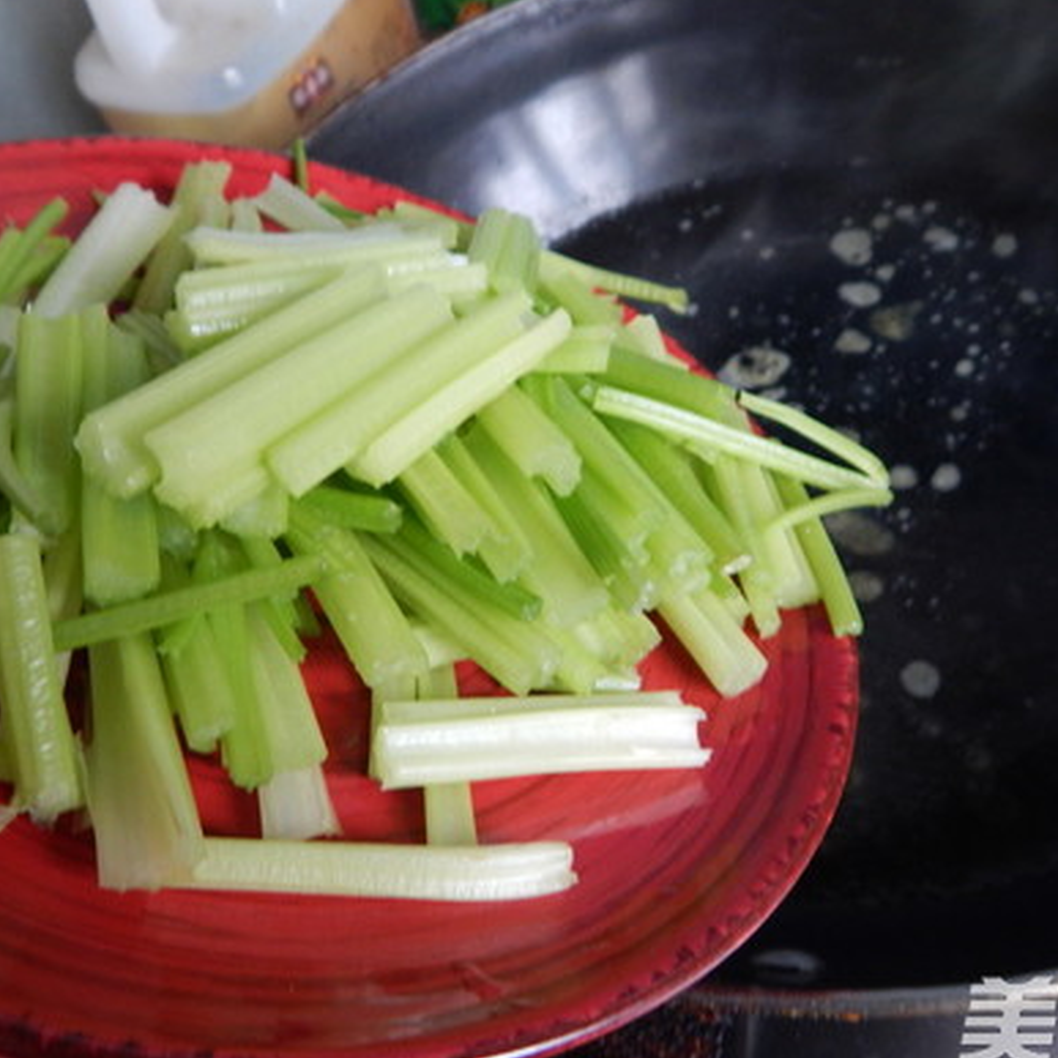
viewer distance to the green celery stick at (25, 676) - 0.22 m
larger camera distance the pale celery stick at (384, 870) or point (621, 498) - point (621, 498)
farther target (point (86, 936), the celery pile) - the celery pile
point (4, 457) depth from viewpoint - 0.24 m
straight-line distance the pale celery stick at (384, 870) to the celery pile at (291, 515) - 0.06 m
